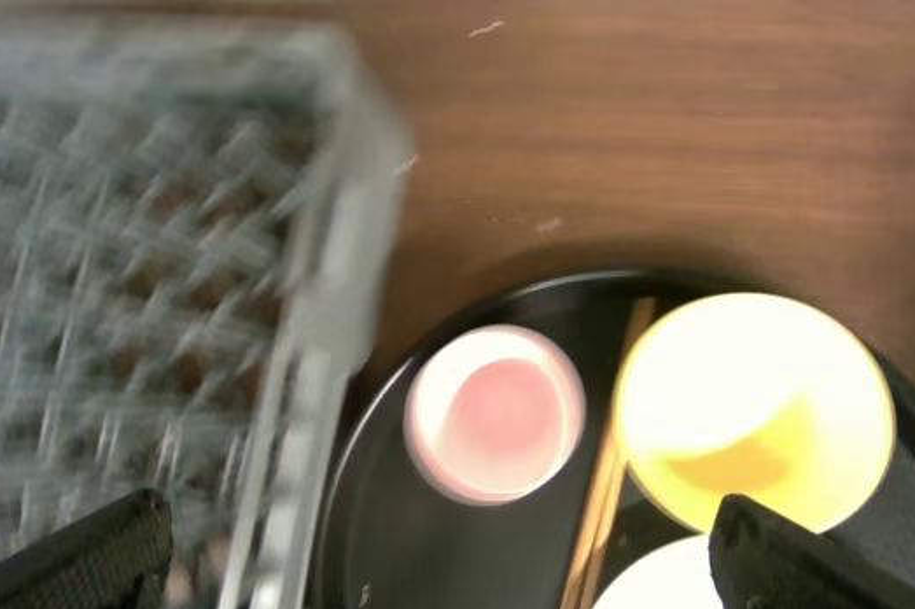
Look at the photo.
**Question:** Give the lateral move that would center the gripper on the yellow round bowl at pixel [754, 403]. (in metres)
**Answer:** 0.174 metres right.

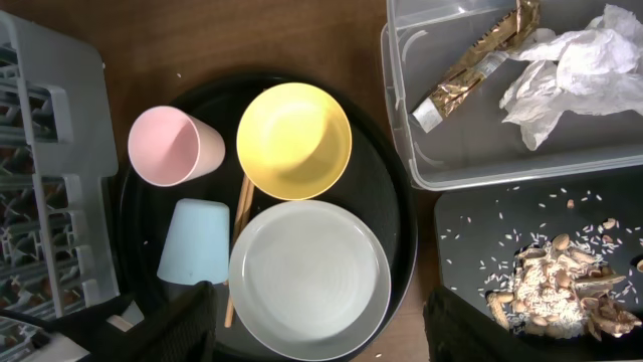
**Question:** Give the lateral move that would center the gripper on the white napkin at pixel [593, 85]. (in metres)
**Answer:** 0.262 metres right.

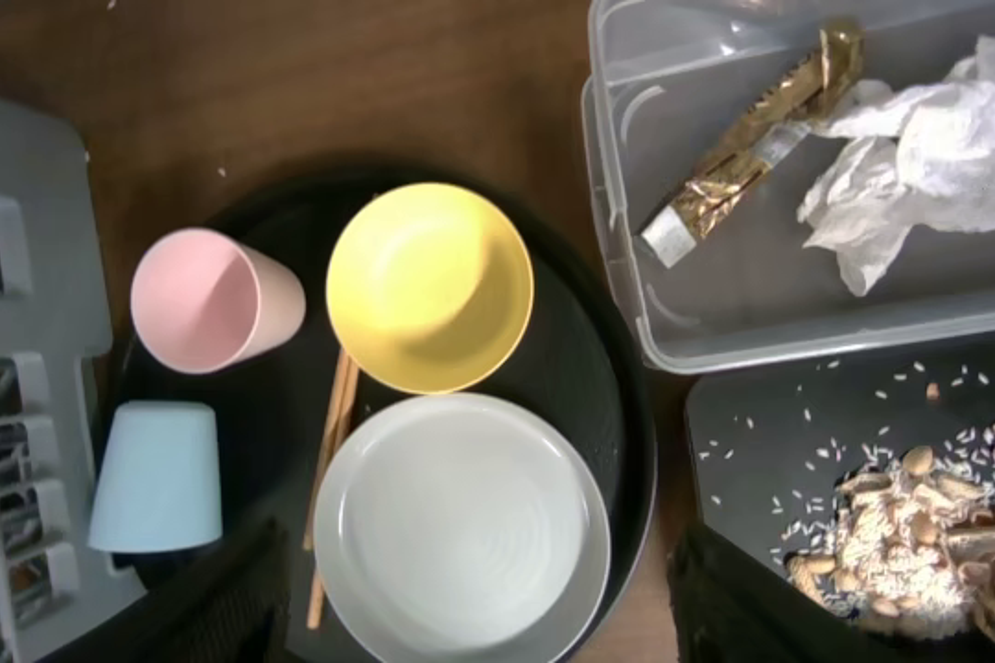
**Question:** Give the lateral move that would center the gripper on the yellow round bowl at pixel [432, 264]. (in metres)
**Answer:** 0.031 metres left.

